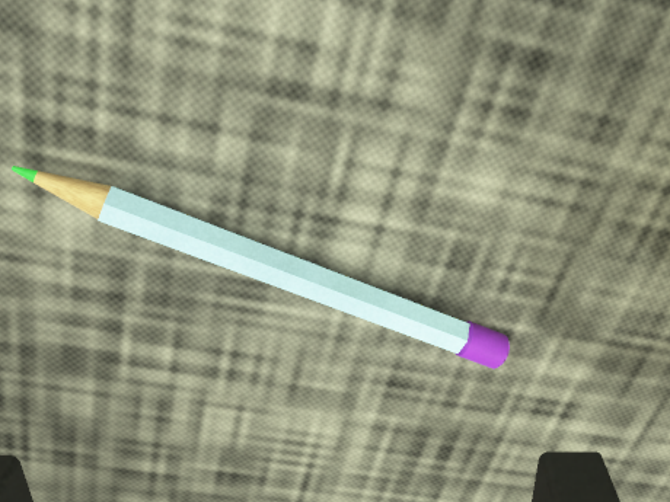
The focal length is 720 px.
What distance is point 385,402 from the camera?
0.668ft

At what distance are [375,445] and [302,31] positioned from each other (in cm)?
12.3

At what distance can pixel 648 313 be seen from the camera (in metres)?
0.19

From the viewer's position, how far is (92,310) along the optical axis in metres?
0.18

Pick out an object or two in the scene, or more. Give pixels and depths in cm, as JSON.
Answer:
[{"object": "pencil", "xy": [274, 267], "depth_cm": 16.8}]

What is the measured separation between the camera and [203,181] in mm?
165

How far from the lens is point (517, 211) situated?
17.0cm

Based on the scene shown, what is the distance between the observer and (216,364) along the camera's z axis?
195mm

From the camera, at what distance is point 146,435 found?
20.9cm

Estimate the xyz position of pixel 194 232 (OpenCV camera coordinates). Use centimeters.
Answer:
(-3.2, -0.4, 16.3)

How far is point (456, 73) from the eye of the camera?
0.15 m

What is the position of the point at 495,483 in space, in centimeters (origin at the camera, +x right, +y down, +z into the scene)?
(5.0, 7.2, 22.3)

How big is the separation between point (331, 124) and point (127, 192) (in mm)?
48
